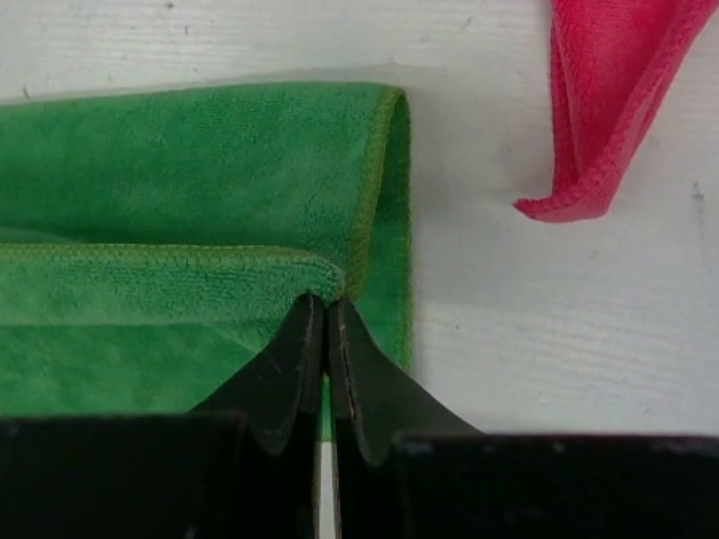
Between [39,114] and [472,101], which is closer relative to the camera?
[472,101]

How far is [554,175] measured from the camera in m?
0.222

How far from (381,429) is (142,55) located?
0.209 meters

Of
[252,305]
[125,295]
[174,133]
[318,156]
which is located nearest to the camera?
[252,305]

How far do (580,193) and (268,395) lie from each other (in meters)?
0.132

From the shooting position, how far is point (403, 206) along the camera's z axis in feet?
0.755

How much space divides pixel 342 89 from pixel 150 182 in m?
0.083

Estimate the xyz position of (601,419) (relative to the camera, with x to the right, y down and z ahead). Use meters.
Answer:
(0.091, 0.056, 0.245)

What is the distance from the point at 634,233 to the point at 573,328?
1.60 inches

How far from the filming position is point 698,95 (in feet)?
0.688

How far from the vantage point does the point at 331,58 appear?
0.741 feet

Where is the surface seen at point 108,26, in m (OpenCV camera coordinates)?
(-0.098, -0.095, 0.236)

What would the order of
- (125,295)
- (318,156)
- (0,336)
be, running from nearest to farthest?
1. (125,295)
2. (318,156)
3. (0,336)

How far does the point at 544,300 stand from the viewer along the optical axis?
23.6 cm

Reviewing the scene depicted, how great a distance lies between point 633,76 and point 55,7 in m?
0.214

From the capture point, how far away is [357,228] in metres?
0.195

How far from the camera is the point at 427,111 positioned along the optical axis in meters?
0.225

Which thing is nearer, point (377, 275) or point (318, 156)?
point (318, 156)

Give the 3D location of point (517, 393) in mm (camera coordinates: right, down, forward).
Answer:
(60, 47, 248)

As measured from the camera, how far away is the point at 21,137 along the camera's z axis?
0.808 ft

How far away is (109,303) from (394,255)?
0.101m

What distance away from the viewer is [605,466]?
0.034 metres
